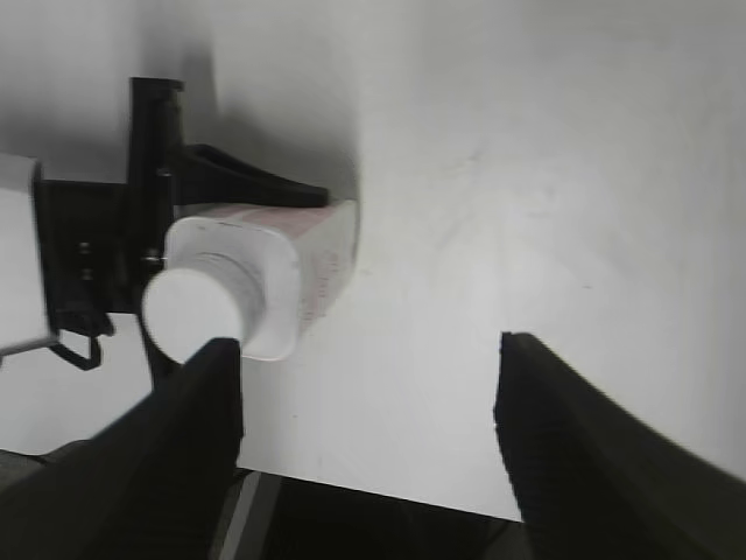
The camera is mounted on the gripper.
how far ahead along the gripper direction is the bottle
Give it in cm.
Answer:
10.1 centimeters
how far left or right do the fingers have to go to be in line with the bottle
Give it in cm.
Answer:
Left 4.4 centimeters
